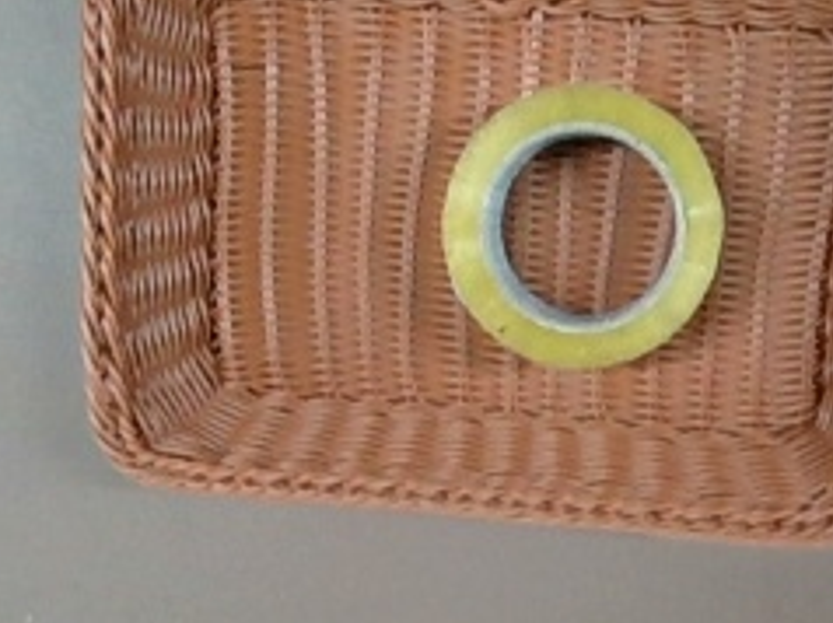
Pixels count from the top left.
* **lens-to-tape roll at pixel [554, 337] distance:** 0.56 meters
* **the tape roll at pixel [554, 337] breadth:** 0.11 meters
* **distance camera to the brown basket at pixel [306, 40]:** 0.58 meters
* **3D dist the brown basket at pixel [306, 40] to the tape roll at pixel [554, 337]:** 0.17 meters
